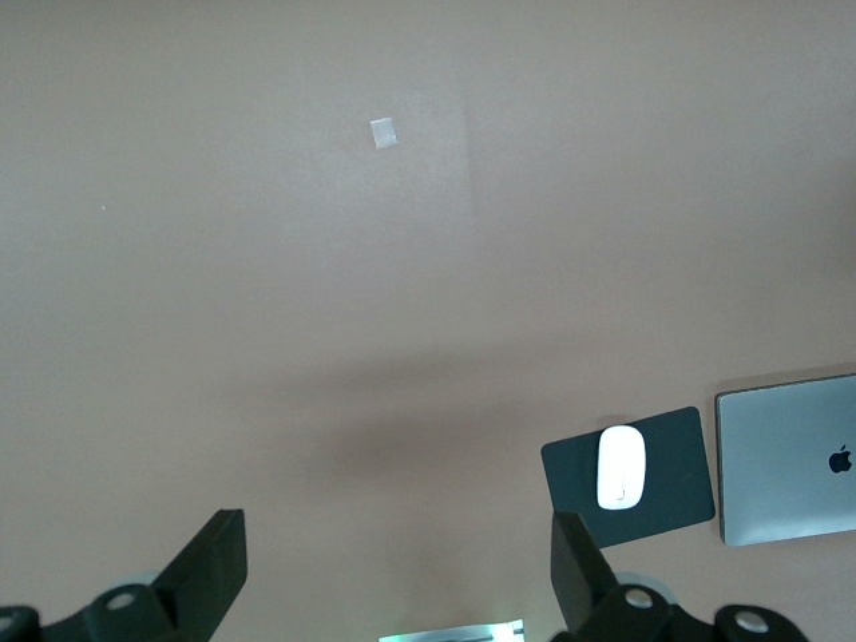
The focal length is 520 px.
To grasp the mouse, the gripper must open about 6 cm.
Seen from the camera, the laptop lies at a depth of 66 cm.
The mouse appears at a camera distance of 65 cm.
